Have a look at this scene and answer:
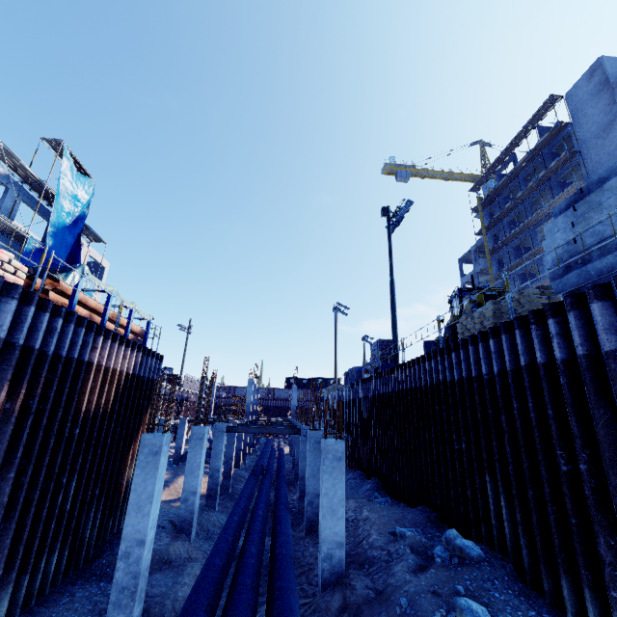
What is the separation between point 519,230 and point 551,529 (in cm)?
4175

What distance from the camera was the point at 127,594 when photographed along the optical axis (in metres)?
7.32

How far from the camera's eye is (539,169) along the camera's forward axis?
39531 mm

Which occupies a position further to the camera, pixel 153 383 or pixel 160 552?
pixel 153 383

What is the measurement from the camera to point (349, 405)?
26.0 metres

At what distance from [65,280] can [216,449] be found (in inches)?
476

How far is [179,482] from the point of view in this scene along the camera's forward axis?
21.6 m

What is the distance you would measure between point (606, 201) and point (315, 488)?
13.0 m

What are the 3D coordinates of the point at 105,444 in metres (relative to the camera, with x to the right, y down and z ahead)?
(-7.14, 4.80, 10.85)

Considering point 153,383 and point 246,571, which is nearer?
point 246,571

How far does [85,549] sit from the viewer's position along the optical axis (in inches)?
393

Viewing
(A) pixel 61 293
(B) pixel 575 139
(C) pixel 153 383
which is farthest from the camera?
(B) pixel 575 139

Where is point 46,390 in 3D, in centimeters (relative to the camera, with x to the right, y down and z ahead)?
(-681, 215, 803)

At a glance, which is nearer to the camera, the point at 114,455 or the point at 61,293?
the point at 61,293

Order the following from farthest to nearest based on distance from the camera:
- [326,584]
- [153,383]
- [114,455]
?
[153,383] → [114,455] → [326,584]

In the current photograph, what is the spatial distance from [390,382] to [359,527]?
699cm

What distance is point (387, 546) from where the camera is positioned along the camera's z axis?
916 centimetres

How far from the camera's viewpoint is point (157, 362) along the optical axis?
14.8 metres

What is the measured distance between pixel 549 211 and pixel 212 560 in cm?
4428

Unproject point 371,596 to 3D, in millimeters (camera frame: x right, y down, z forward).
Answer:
(1462, 6665, 7145)

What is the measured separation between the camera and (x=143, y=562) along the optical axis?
7.58 meters

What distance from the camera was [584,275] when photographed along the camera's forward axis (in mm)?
6676

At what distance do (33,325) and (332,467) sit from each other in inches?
332
